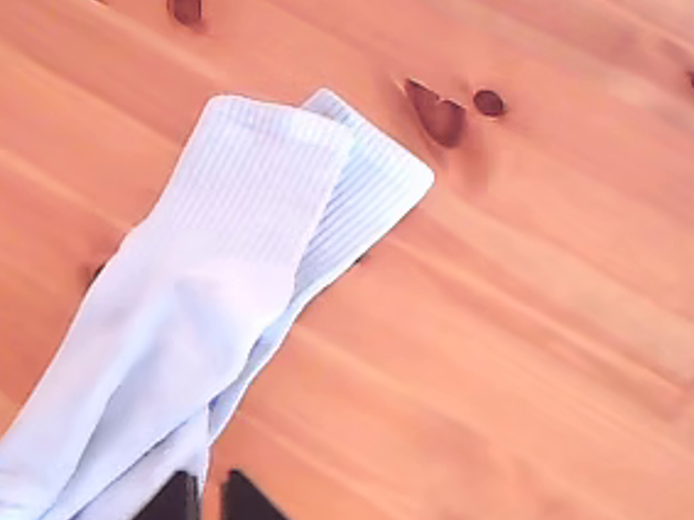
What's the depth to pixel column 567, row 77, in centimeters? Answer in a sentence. In camera coordinates, pixel column 567, row 77 has a depth of 54.8 centimeters.
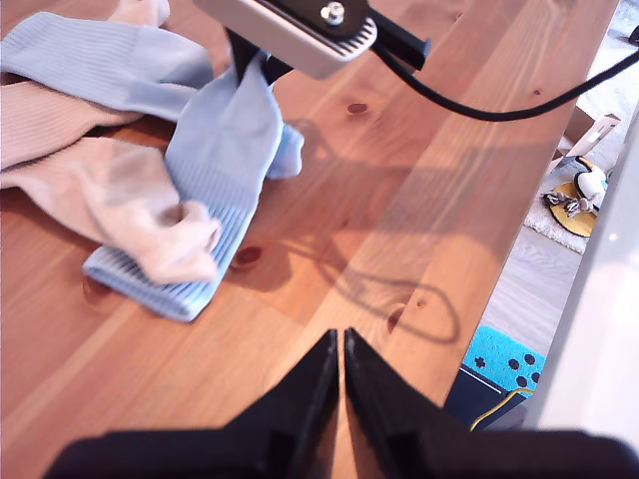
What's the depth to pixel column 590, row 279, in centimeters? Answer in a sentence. In camera coordinates, pixel column 590, row 279 has a depth of 29.0 centimeters.
